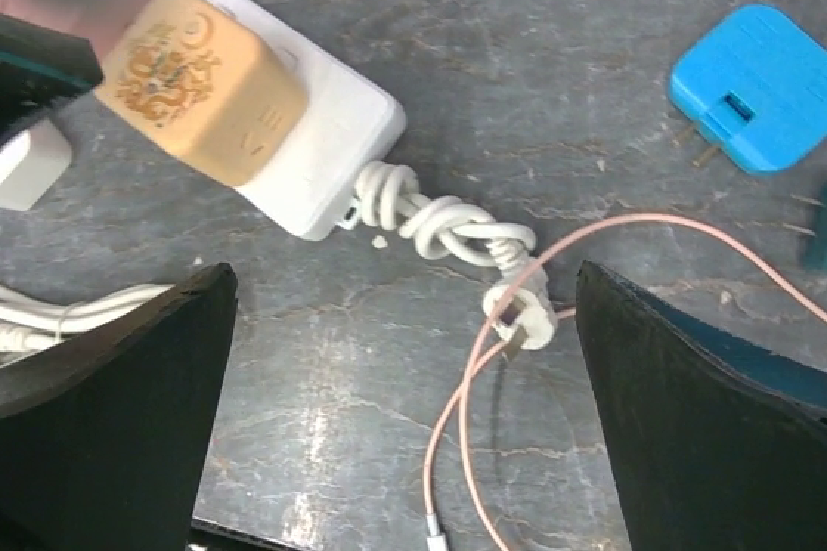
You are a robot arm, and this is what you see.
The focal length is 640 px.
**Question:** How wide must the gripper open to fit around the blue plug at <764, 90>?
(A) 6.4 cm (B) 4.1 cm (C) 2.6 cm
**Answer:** A

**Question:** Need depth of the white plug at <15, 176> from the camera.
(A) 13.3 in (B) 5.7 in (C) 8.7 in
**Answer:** A

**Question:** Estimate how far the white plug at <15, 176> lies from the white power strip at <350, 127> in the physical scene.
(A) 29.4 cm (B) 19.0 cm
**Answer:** B

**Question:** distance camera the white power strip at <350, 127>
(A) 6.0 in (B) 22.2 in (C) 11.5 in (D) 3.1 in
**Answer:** C

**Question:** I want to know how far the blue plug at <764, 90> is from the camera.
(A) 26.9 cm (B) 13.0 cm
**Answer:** A

